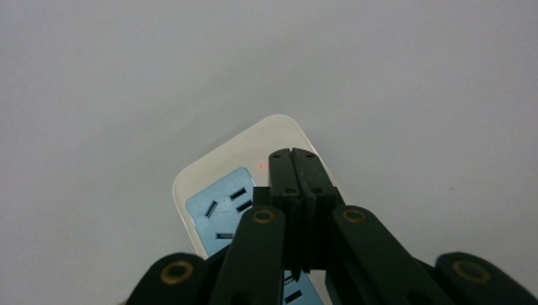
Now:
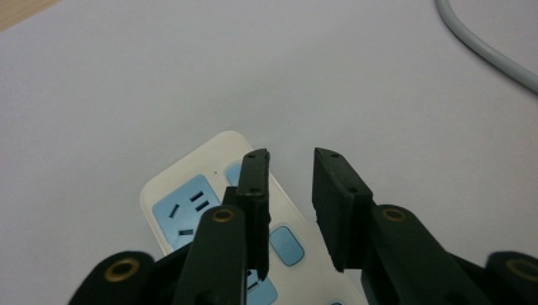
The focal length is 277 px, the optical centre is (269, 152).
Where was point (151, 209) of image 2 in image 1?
[185, 203]
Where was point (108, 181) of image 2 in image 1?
[138, 161]
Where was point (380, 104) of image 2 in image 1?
[466, 85]
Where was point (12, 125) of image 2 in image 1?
[40, 94]
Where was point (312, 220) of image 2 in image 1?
hidden
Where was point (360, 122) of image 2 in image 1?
[439, 107]
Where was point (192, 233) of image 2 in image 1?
[231, 234]
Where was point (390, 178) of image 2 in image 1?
[474, 181]
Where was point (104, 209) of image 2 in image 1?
[134, 192]
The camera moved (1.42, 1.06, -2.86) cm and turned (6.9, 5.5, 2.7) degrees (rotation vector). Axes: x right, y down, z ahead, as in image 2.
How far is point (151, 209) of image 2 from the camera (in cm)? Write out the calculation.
In image 1: (185, 203)
Lens distortion: small
Corrected for the turn = (185, 203) rotated by (-6.9, -5.5, -2.7) degrees = (155, 246)
Disparity in y = 246 - 209 = 37 px
Pixels from centre = 246 - 152 = 94 px
Depth = (focal length × move down - pixels from centre × move ahead) / disparity = (277 × 1.06 - 94 × (-2.86)) / 37 = (293.62 - (-268.84)) / 37 = 562.46 / 37 = 15.2 cm
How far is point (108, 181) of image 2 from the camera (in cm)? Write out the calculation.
In image 1: (138, 161)
Lens distortion: small
Corrected for the turn = (138, 161) rotated by (-6.9, -5.5, -2.7) degrees = (103, 203)
Disparity in y = 203 - 181 = 22 px
Pixels from centre = 203 - 152 = 51 px
Depth = (focal length × move down - pixels from centre × move ahead) / disparity = (277 × 1.06 - 51 × (-2.86)) / 22 = (293.62 - (-145.86)) / 22 = 439.48 / 22 = 20.0 cm
